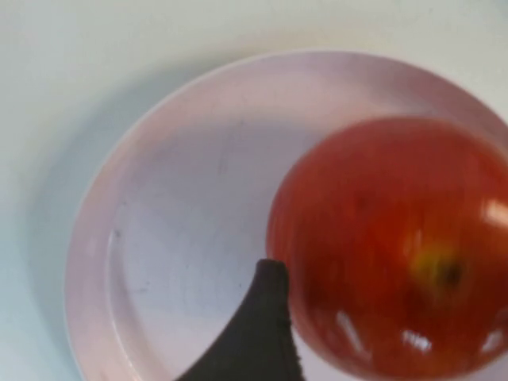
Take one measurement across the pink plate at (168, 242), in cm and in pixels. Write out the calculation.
Actual size ≈ 16.0 cm
Opposite edges: (67, 310), (415, 67)
Apparent size = √((415 - 67)² + (310 - 67)²) = 424 px
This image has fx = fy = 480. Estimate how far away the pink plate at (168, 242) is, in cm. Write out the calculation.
Distance = focal length · actual size / apparent size = 480 · 16.0 / 424 = 18.1 cm
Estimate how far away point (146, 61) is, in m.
0.18
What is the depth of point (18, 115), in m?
0.19
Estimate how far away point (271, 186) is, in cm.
19.2
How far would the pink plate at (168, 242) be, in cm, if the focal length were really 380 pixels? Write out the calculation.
Distance = focal length · actual size / apparent size = 380 · 16.0 / 424 = 14.3 cm
